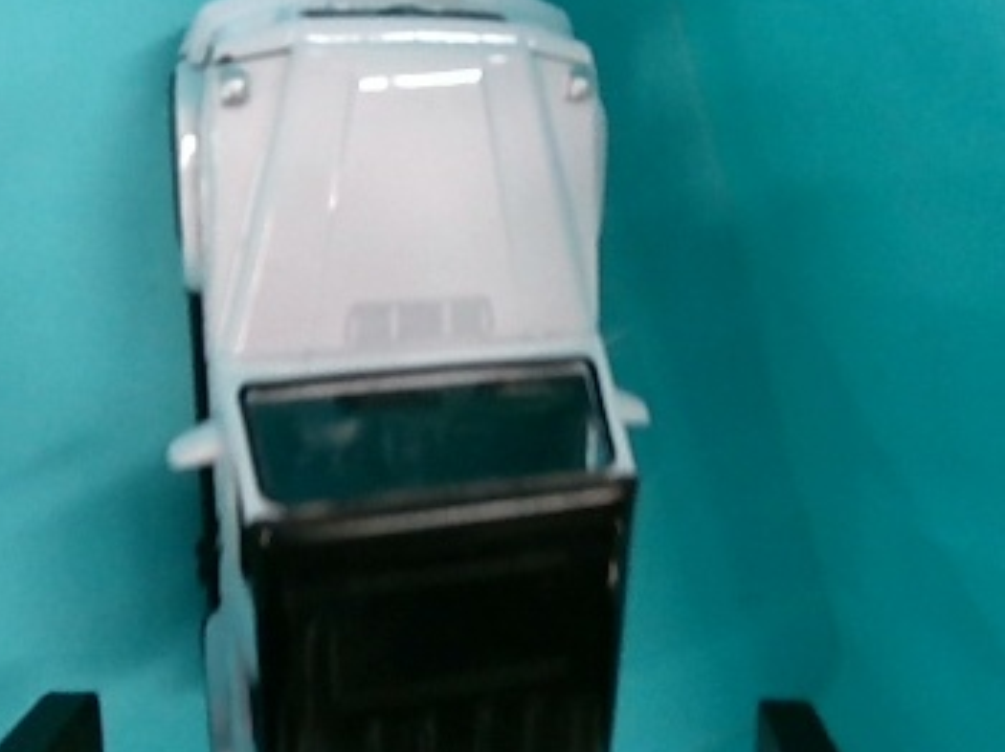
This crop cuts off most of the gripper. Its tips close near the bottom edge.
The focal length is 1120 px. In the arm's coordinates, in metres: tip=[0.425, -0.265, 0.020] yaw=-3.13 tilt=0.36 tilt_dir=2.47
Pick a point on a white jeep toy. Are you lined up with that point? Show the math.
White jeep toy: pixel (409, 489)
Going straight down, the gripper lands at: (438, 724)
Error right in the picture: about -0.008 m
Error up in the picture: about 0.056 m
Picture right, in the arm's axes = (cos(yaw), sin(yaw)) = (cos(-3.13), sin(-3.13)) = (-1.000, -0.012)
Picture up, in the arm's axes = (-sin(yaw), cos(yaw)) = (0.012, -1.000)
Move = error right * picture right + error up * picture up = -0.008 * (-1.000, -0.012) + 0.056 * (0.012, -1.000) = (0.009, -0.056) m
Target = tip + move = (0.425, -0.265) + (0.009, -0.056) = (0.434, -0.321) m
Distance to move = sqrt(0.009^2 + (-0.056)^2) = 0.057 m
Lined up (within 0.02 m)? 0.057 >= 0.02, so no
